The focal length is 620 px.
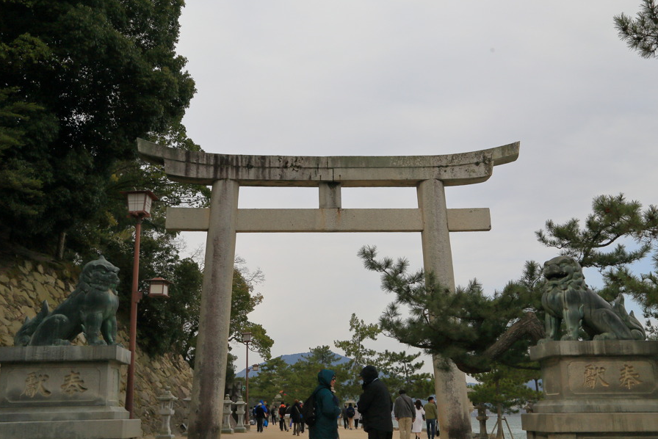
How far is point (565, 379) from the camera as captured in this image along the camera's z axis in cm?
694

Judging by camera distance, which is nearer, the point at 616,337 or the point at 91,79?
the point at 616,337

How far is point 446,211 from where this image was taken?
14146mm

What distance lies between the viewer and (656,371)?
6933 millimetres

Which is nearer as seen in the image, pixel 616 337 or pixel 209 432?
pixel 616 337

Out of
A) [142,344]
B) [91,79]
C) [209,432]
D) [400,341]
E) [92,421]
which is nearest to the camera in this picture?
[92,421]

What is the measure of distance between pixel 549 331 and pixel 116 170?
1572cm

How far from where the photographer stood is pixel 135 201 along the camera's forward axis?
36.7 ft

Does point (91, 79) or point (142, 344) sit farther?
point (142, 344)

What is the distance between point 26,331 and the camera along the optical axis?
6844 mm

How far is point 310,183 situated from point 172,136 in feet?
22.9

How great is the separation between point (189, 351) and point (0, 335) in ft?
47.0

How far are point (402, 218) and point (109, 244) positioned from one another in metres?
11.2

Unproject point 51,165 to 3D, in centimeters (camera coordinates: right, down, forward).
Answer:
(-660, -128, 1472)

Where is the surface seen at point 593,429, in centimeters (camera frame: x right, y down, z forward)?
(281, 224, 657)

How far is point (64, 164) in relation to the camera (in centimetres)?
1494

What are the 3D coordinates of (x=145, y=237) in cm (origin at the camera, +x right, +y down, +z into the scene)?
(-626, 61, 2118)

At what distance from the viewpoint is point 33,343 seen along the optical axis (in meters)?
6.68

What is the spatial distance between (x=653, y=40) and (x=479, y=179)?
742 centimetres

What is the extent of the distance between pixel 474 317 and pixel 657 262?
3.18m

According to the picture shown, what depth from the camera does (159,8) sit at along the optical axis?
17359 millimetres

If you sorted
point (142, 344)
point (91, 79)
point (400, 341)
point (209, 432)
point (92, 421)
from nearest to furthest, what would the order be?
point (92, 421)
point (400, 341)
point (209, 432)
point (91, 79)
point (142, 344)

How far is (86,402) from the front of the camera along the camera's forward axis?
21.4ft
